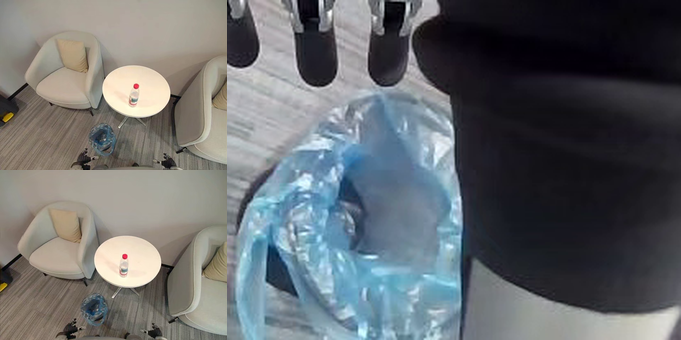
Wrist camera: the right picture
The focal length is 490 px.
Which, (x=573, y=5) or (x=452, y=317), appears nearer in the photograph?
(x=573, y=5)

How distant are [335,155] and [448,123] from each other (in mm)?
120

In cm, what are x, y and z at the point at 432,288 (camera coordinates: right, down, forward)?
(-2.0, 10.8, 46.0)

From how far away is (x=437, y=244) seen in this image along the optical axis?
48.2 centimetres

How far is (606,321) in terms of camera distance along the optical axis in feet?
0.278

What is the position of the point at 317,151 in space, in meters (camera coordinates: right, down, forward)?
(-0.113, -0.016, 0.402)

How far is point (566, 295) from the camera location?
8.2cm

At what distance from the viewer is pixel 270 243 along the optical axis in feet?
1.257

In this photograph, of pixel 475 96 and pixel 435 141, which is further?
pixel 435 141

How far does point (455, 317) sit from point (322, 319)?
122mm

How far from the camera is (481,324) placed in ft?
0.321

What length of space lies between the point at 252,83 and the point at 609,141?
61.2 cm

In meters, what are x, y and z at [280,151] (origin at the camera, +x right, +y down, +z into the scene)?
(-0.221, -0.024, 0.613)

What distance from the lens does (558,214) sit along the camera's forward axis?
0.238ft

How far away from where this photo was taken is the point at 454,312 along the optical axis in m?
0.459

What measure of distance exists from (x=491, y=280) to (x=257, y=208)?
331mm

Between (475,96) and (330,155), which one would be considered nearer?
(475,96)

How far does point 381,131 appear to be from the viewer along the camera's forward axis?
0.439 metres

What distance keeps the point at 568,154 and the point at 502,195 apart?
13 millimetres

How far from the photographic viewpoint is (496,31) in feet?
0.204

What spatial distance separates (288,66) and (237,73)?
6.6 centimetres
